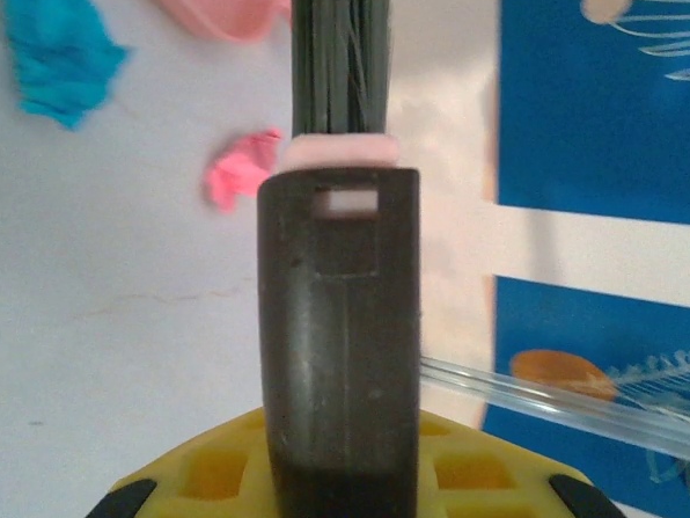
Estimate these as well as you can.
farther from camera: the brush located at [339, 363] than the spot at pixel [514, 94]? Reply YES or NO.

NO

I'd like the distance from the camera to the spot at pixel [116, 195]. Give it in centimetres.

24.3 centimetres or so.

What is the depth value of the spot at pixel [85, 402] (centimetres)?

That's 24.6 centimetres.

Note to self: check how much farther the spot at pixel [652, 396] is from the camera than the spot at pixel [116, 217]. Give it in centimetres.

About 44.5 centimetres further away.

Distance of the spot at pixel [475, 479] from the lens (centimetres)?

That's 7.1 centimetres.

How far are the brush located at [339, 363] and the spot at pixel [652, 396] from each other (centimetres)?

~81.9 centimetres

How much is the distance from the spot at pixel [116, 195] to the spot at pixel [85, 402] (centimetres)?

Just about 11.4 centimetres.

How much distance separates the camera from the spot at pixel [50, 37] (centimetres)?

It's about 18.4 centimetres away.

